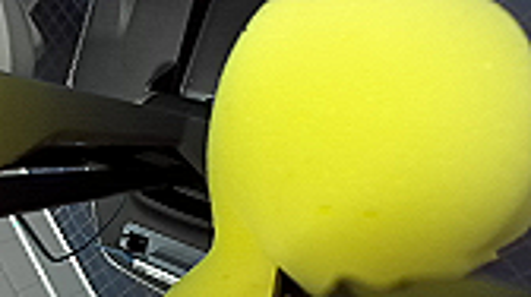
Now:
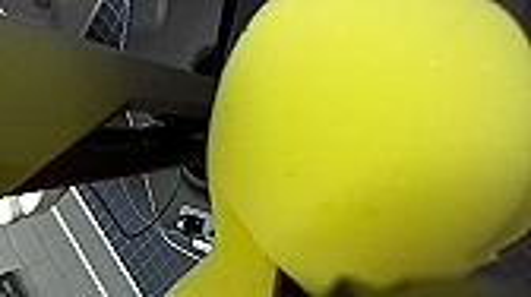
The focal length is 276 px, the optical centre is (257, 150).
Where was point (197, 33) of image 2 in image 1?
[160, 46]
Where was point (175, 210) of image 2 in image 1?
[117, 228]
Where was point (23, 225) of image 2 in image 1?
out of view
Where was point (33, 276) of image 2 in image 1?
out of view
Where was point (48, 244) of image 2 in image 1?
out of view
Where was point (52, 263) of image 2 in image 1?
out of view
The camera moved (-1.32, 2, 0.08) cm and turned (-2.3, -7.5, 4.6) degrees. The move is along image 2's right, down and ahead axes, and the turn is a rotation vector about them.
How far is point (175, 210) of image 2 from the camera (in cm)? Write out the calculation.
Same point in image 1: (117, 228)
Lens distortion: small
Corrected for the turn = (117, 228) rotated by (2.3, 7.5, -4.6) degrees = (167, 221)
Shift in y = 221 - 210 = 11 px
Pixels from centre = 221 - 150 = 71 px
Depth = (focal length * move down - pixels from centre * move ahead) / shift = (276 * 2 - 71 * 0.08) / 11 = (552 - 5.68) / 11 = 546.32 / 11 = 49.7 cm
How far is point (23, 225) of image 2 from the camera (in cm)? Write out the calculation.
Same point in image 1: out of view, so can't triangulate
Depth ≈ 90.7 cm
